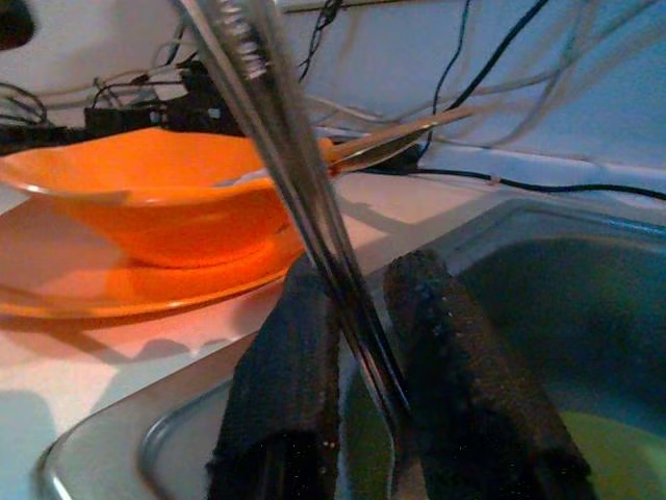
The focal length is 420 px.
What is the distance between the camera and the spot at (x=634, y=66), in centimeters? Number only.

36.9

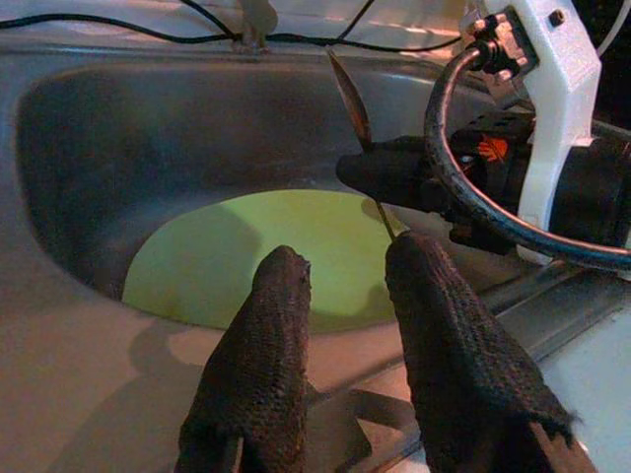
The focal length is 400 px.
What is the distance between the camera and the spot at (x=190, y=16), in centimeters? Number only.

43.3

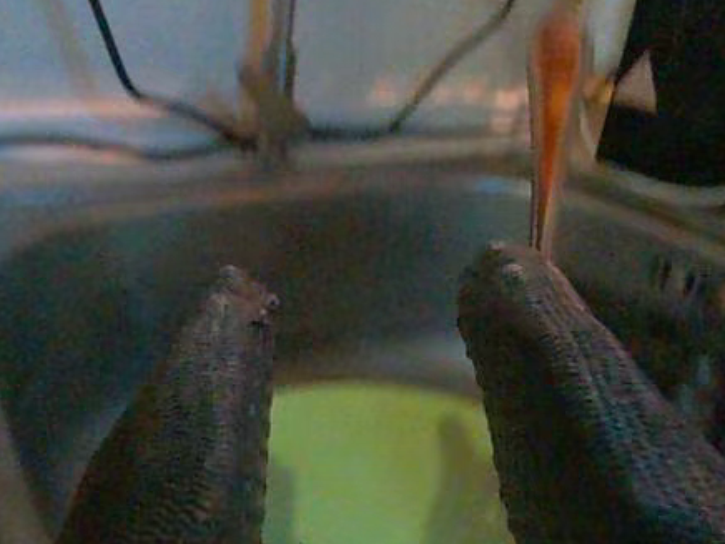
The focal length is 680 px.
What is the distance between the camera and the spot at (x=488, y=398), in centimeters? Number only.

8.8

